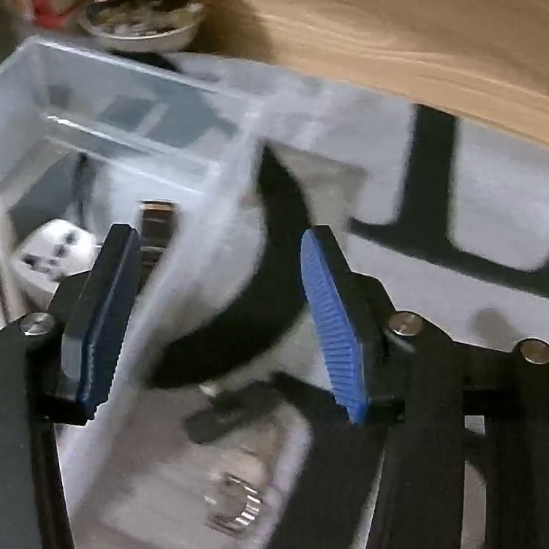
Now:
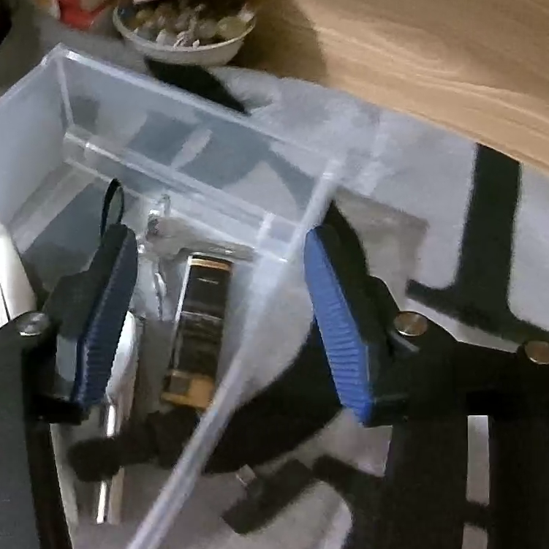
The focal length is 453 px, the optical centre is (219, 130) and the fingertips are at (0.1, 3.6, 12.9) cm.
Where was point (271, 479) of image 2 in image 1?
[231, 396]
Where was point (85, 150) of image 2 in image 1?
[60, 126]
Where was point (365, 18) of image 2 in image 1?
[302, 1]
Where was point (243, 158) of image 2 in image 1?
[196, 124]
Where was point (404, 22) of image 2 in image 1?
[338, 1]
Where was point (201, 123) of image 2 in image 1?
[160, 99]
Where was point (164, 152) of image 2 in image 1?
[129, 122]
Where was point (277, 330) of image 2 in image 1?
[226, 262]
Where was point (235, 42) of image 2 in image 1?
[186, 30]
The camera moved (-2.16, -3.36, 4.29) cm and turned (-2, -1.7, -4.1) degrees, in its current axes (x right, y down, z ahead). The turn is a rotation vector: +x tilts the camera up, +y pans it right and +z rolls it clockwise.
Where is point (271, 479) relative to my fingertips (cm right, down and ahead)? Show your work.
In image 1: (231, 396)
Lens distortion: too large to triangulate
Depth by eye ≈ 15.6 cm
Right of the camera ≈ 2.3 cm
Down from the camera ≈ 15.5 cm
From the fingertips = (right, down, depth) - fingertips = (2.3, 15.5, 15.6) - (0.1, 3.6, 12.9) = (2.2, 11.9, 2.7) cm
Between the fingers? no
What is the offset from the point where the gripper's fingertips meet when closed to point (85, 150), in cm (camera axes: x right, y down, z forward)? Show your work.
In image 1: (60, 126)
Lens distortion: small
Without the rotation = (60, 126) rotated by (2, 1.7, 4.1) degrees = (76, 100)
Parallax in y = 100 - 150 = -50 px
Pixels from centre = 100 - 130 = -30 px
Depth = (focal length · move down - pixels from centre · move ahead) / parallax = (453 · (-3.36) - (-30) · 4.29) / (-50) = (-1522.08 - (-128.7)) / (-50) = -1393.38 / (-50) = 27.9 cm
Right of the camera ≈ -8.5 cm
Down from the camera ≈ 1.3 cm
From the fingertips = (right, down, depth) - fingertips = (-8.5, 1.3, 27.9) - (0.1, 3.6, 12.9) = (-8.6, -2.3, 15.0) cm
Between the fingers? no
